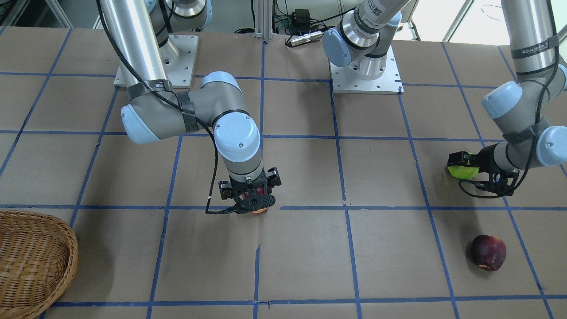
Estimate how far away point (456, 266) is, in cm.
79.8
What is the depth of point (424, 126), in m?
1.022
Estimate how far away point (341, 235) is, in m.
0.826
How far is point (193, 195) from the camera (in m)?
0.864
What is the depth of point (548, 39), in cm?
63.5
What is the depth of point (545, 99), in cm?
61.6
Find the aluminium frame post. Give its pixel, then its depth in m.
(263, 9), 1.090 m
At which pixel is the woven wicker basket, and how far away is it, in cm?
(39, 253), 74.7 cm
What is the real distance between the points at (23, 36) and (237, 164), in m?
1.163
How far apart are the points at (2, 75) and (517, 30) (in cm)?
150.1
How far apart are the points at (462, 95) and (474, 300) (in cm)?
68.9
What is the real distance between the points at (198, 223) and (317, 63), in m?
0.712
